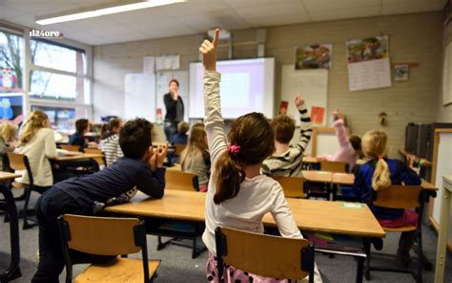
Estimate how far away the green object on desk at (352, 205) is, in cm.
163.5
